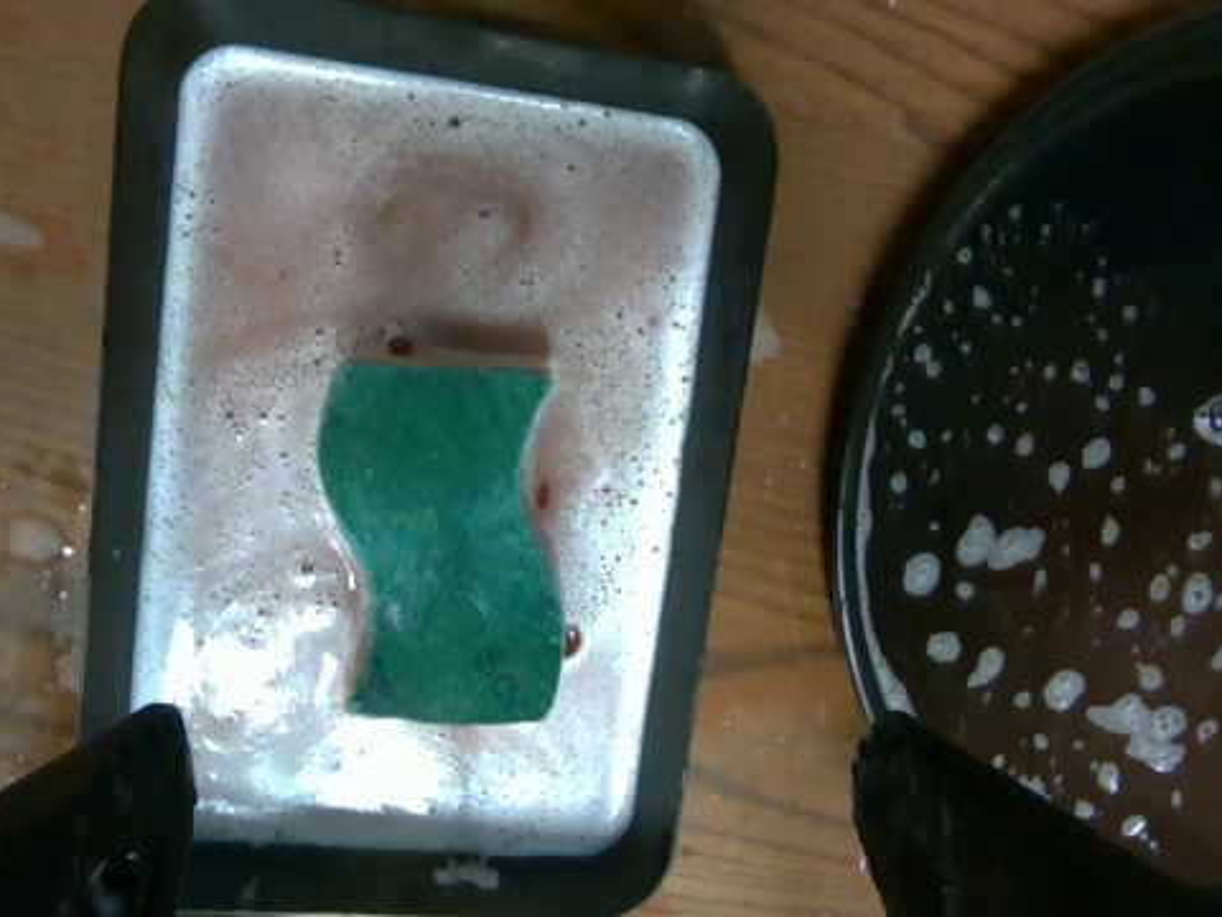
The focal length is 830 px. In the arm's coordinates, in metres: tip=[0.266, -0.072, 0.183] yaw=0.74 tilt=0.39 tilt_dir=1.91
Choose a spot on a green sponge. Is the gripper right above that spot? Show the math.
Green sponge: at (446, 541)
Spot straight below the gripper: (440, 516)
Offset right in the image ≈ 0.002 m
Offset up in the image ≈ -0.007 m
Image right, in the arm's axes = (cos(yaw), sin(yaw)) = (cos(0.74), sin(0.74)) = (0.738, 0.674)
Image up, in the arm's axes = (-sin(yaw), cos(yaw)) = (-0.674, 0.738)
Move = offset right × image right + offset up × image up = 0.002 × (0.738, 0.674) + (-0.007) × (-0.674, 0.738) = (0.006, -0.004) m
New position = tip + move = (0.266, -0.072) + (0.006, -0.004) = (0.272, -0.076) m
Length of the move = √(0.006² + (-0.004)²) = 0.007 m
Lined up (within 0.02 m)? 0.007 < 0.02, so yes
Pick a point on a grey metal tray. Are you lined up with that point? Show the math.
Grey metal tray: at (446, 233)
Spot straight below the gripper: (440, 516)
Offset right in the image ≈ 0.003 m
Offset up in the image ≈ 0.089 m
Image right, in the arm's axes = (cos(yaw), sin(yaw)) = (cos(0.74), sin(0.74)) = (0.738, 0.674)
Image up, in the arm's axes = (-sin(yaw), cos(yaw)) = (-0.674, 0.738)
Move = offset right × image right + offset up × image up = 0.003 × (0.738, 0.674) + 0.089 × (-0.674, 0.738) = (-0.058, 0.068) m
New position = tip + move = (0.266, -0.072) + (-0.058, 0.068) = (0.208, -0.004) m
Length of the move = √((-0.058)² + 0.068²) = 0.089 m
Lined up (within 0.02 m)? 0.089 ≥ 0.02, so no
